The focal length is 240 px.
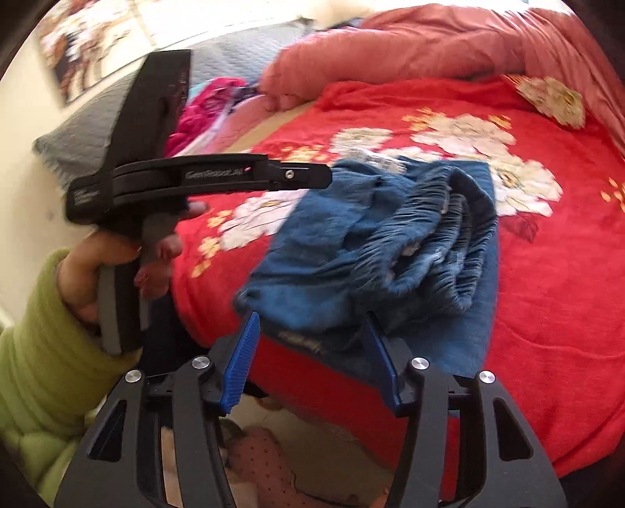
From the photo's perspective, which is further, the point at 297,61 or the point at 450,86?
the point at 297,61

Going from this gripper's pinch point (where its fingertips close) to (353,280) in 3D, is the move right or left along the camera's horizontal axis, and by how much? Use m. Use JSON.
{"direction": "right", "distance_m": 0.020}

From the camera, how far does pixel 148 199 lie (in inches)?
3.70

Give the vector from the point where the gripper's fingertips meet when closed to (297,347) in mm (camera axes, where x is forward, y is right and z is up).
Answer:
(30, -10, -26)

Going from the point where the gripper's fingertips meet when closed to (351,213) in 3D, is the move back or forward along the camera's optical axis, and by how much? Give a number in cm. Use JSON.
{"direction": "forward", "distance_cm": 3.4}

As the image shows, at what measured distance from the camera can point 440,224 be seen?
0.406 feet

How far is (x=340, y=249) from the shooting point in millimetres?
147

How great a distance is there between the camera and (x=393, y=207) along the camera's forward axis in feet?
0.52

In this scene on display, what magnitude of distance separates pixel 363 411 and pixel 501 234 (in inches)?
6.84

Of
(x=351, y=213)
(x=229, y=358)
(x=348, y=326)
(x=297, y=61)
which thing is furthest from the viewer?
(x=297, y=61)

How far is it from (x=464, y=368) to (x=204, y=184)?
0.533 feet

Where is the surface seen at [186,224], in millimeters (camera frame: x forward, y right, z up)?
(366, -211, 56)

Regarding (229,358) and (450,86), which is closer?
(229,358)

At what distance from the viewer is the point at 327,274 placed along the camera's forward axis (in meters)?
0.14

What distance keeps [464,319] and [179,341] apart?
0.32 m

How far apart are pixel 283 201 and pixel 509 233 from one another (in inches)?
10.31

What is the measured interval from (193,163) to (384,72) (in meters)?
0.64

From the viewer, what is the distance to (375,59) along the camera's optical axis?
46.7 cm

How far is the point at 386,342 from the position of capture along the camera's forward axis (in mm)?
91

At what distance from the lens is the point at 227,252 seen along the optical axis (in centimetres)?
27.0

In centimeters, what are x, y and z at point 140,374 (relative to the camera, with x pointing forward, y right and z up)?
(6.3, -6.1, -4.2)

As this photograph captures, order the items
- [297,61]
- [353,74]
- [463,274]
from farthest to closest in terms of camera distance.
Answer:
[297,61] → [353,74] → [463,274]

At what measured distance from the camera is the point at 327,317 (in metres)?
0.14

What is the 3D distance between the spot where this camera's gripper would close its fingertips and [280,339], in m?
0.05

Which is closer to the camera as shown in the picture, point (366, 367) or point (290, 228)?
point (366, 367)

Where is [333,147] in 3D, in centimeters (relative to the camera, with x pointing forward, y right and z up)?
(39.7, 4.2, 19.6)
